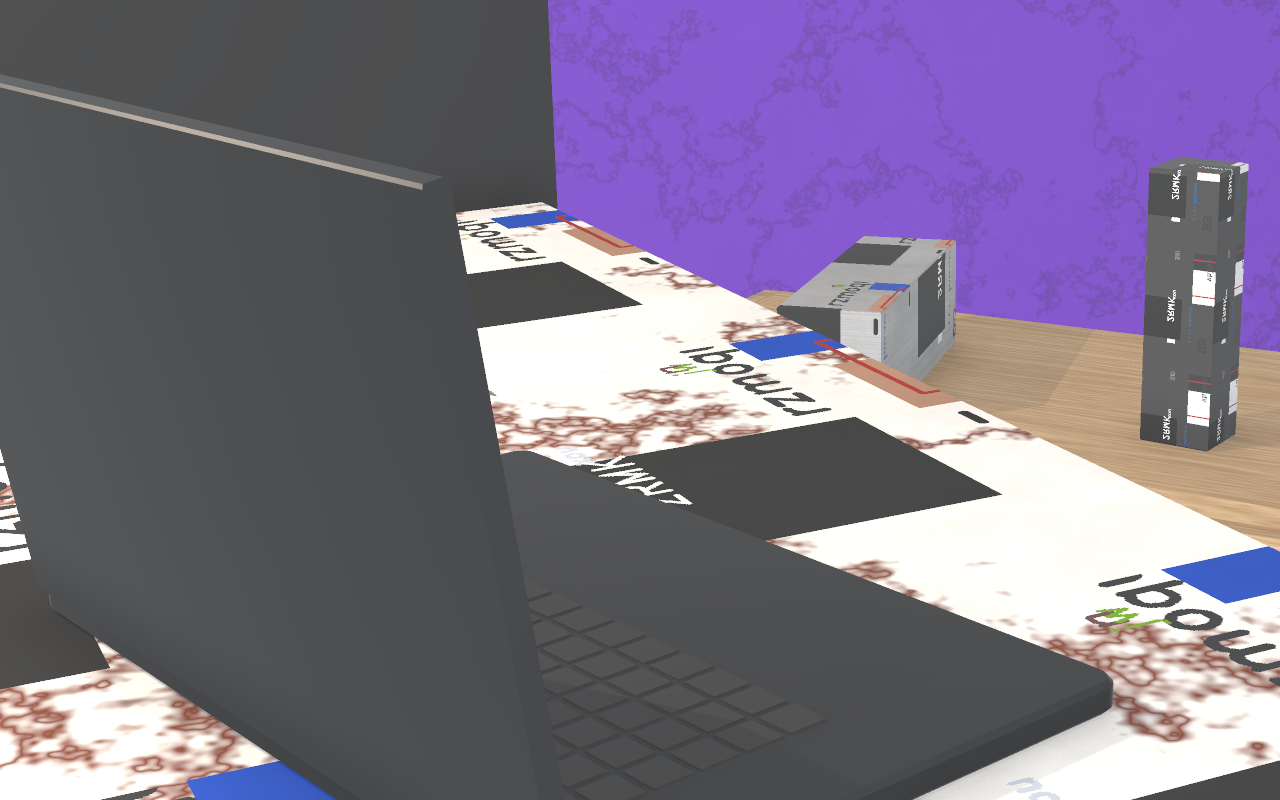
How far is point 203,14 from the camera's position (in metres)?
1.449

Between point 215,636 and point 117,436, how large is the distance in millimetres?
76

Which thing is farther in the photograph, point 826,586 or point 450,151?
point 450,151

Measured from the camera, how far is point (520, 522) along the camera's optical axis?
0.894m

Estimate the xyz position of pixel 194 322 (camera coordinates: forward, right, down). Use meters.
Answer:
(0.641, -0.133, -0.023)

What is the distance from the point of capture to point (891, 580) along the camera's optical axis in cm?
85.0

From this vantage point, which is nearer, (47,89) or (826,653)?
(47,89)

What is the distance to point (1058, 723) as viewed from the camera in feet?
2.331

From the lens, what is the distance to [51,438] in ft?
2.554

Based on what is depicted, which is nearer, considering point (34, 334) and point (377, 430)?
point (377, 430)

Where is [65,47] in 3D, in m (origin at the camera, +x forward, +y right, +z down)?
(1.418, -0.380, -0.233)

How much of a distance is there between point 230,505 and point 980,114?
2.521 metres

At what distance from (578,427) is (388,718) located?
0.434 m

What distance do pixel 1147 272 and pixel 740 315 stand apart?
0.266 m

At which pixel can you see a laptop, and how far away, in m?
(362,519), 0.598 m

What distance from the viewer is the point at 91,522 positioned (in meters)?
0.776

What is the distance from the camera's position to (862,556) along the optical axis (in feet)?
2.874

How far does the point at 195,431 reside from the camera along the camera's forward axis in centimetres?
67.0
